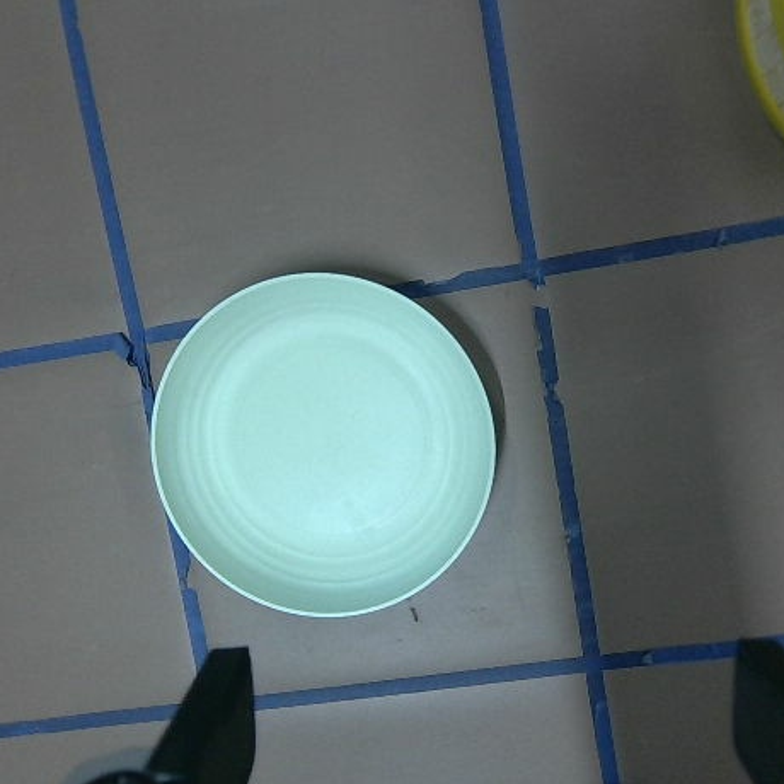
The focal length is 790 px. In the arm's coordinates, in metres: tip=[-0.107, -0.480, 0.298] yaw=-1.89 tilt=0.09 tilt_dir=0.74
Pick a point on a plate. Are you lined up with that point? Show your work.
Plate: pixel (322, 435)
Where the gripper would land: (495, 451)
Gap right in the image: about -0.103 m
Gap up in the image: about 0.006 m
Image right, in the arm's axes = (cos(yaw), sin(yaw)) = (cos(-1.89), sin(-1.89)) = (-0.314, -0.949)
Image up, in the arm's axes = (-sin(yaw), cos(yaw)) = (0.949, -0.314)
Move = gap right * image right + gap up * image up = -0.103 * (-0.314, -0.949) + 0.006 * (0.949, -0.314) = (0.038, 0.096) m
New position = tip + move = (-0.107, -0.480) + (0.038, 0.096) = (-0.069, -0.384) m
Length of the move = sqrt(0.038^2 + 0.096^2) = 0.103 m
Lined up (within 0.02 m)? 0.103 >= 0.02, so no
